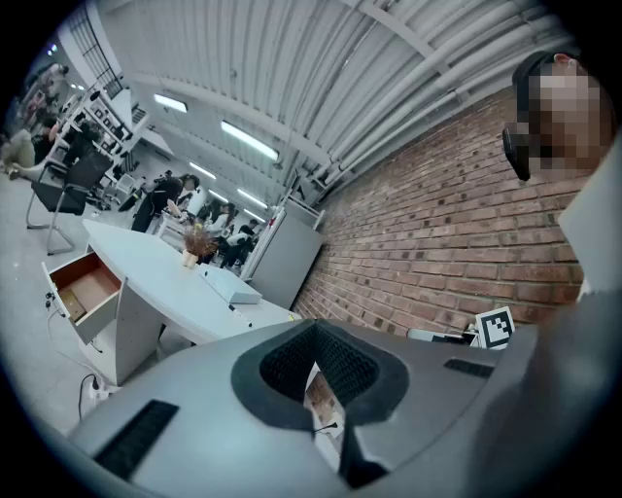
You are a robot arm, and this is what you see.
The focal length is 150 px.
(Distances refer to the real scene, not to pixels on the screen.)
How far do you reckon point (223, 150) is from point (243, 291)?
466.4 cm
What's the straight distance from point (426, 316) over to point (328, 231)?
150.7 cm
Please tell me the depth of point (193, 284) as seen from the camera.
57.4 cm
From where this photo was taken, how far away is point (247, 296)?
73.7 cm
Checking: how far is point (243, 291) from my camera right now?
71.9 cm
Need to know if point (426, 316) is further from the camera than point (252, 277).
no
